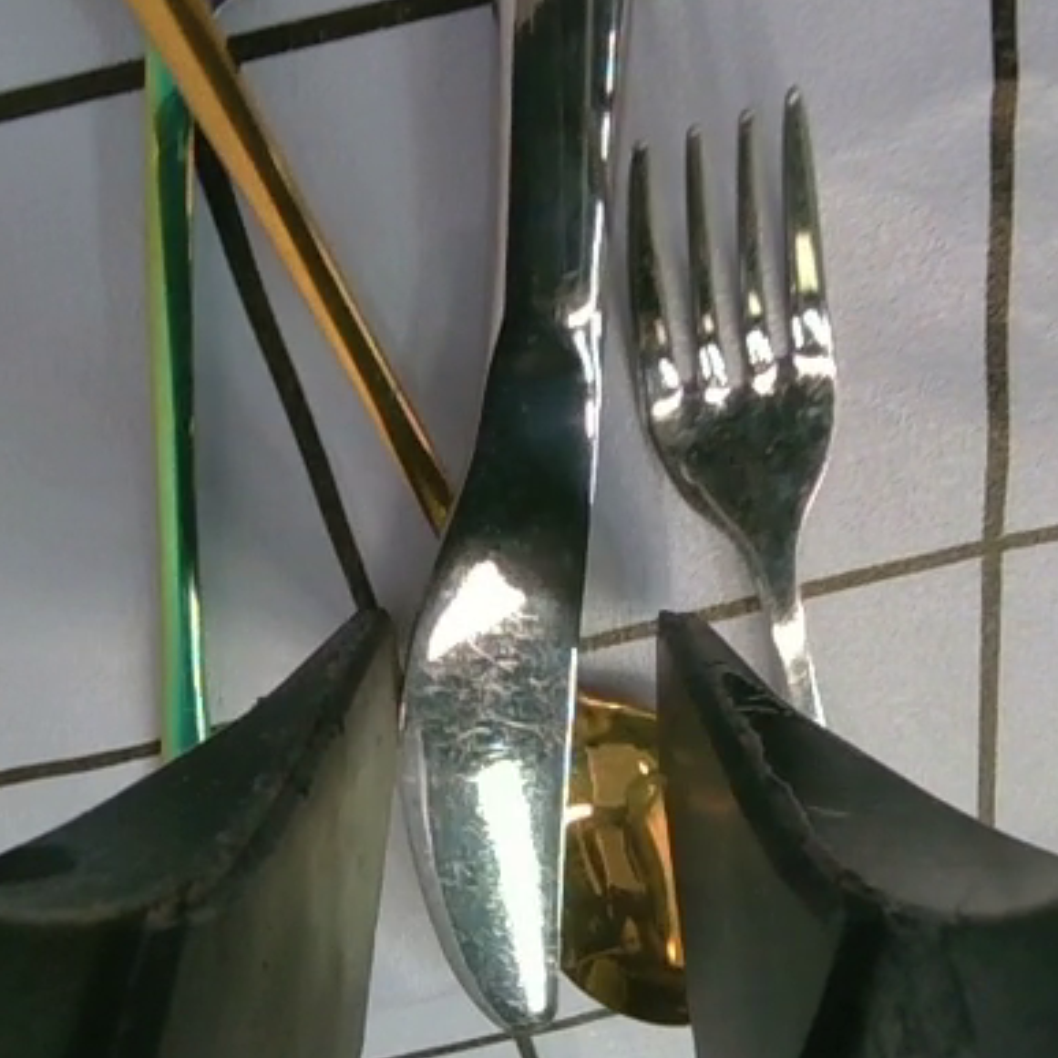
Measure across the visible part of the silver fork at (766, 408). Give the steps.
Actual size ≈ 2.2 cm
Opposite edges: (649, 422), (831, 401)
Size in the image = √((831 − 649)² + (422 − 401)²) = 183 px
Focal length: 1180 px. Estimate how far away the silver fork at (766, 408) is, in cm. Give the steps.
Distance = focal length × actual size ÷ size in the image = 1180 × 2.2 ÷ 183 = 14.2 cm
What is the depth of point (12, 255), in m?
0.120
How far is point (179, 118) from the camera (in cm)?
11.3
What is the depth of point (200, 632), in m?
0.147
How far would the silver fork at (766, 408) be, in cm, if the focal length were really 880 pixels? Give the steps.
Distance = focal length × actual size ÷ size in the image = 880 × 2.2 ÷ 183 = 10.6 cm
